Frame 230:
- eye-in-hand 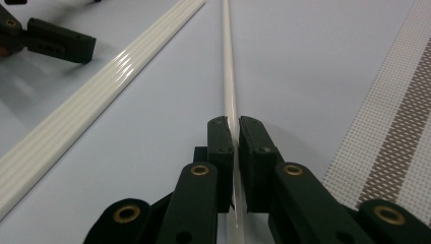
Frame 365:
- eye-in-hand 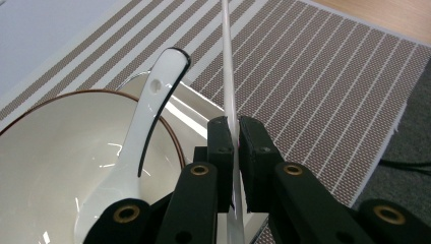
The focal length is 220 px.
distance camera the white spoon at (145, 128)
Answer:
Around 11.0 centimeters
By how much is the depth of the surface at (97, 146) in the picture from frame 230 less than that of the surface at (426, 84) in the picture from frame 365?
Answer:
77.8 centimeters
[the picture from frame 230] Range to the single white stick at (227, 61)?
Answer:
Around 14.4 centimeters
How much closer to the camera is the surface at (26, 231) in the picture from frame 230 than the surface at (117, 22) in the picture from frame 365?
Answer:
12.9 centimeters
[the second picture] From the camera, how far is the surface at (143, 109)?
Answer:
Around 10.9 centimeters
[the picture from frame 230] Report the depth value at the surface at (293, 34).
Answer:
Around 14.5 centimeters
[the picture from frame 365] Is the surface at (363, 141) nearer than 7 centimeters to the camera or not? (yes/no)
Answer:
No
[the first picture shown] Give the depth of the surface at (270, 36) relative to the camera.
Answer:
Around 14.9 centimeters
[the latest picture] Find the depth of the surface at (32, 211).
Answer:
Around 13.1 centimeters
